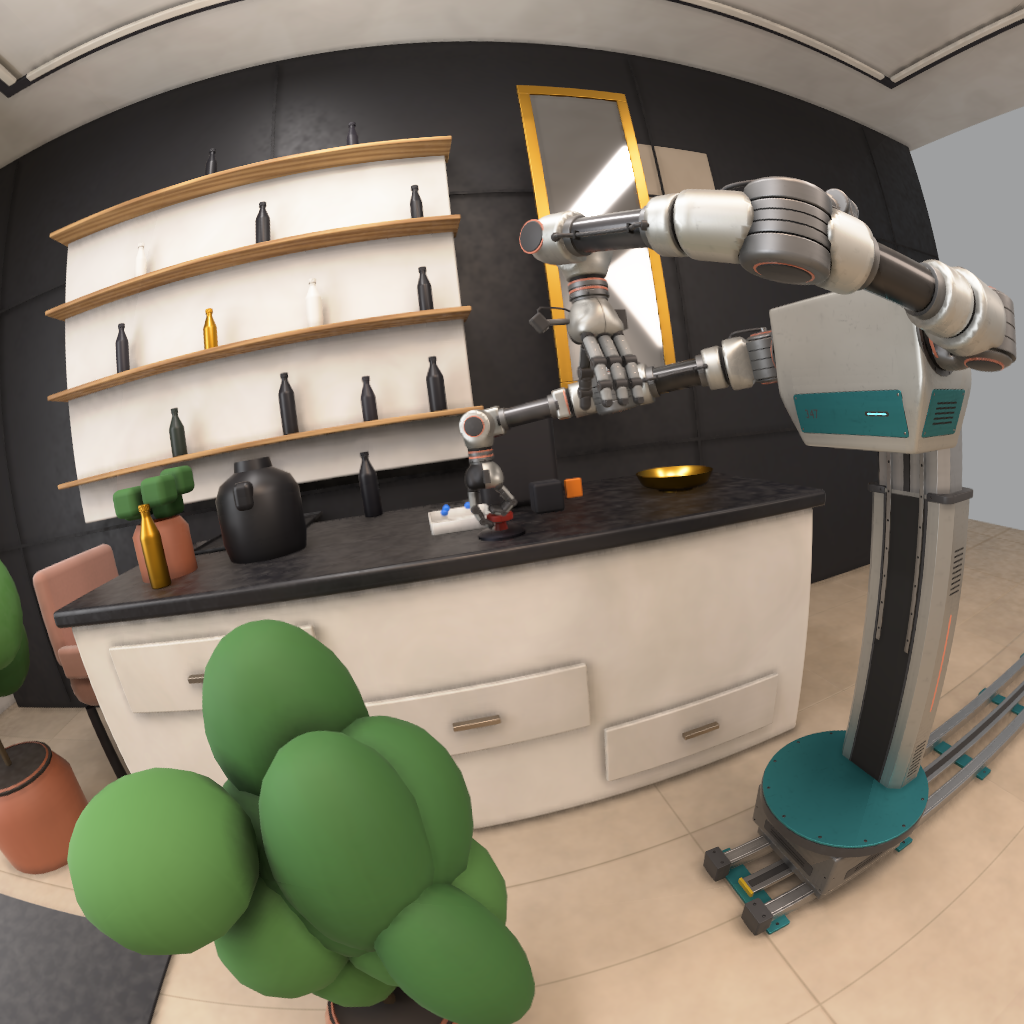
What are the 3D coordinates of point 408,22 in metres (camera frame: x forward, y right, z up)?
(1.598, -0.508, 2.402)

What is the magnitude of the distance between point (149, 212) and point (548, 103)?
1.84 metres

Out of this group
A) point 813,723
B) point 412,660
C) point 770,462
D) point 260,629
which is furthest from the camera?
point 770,462

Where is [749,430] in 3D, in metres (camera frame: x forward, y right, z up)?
(2.432, 1.253, 0.430)

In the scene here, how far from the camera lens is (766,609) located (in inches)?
52.72

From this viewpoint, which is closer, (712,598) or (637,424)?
(712,598)

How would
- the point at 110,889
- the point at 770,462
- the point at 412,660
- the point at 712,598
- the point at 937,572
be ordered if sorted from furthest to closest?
the point at 770,462 → the point at 712,598 → the point at 412,660 → the point at 937,572 → the point at 110,889

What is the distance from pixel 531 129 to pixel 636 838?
2.51 metres

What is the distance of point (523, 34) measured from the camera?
5.902 feet

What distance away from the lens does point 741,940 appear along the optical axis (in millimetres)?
748

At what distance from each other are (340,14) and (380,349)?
1768mm

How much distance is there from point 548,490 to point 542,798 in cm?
90.3

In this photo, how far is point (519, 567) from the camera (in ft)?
3.83

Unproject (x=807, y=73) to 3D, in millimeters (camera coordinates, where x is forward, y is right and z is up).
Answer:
(1898, 1851, 2746)

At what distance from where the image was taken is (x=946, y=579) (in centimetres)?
70.5

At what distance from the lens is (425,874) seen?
0.46 metres

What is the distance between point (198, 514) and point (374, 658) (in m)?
1.41

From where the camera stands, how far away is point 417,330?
6.371 ft

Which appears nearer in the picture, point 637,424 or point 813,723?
point 813,723

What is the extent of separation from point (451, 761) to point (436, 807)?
90mm

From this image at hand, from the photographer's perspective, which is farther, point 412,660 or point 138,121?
point 138,121

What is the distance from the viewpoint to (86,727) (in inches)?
69.02

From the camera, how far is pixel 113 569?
173.1cm
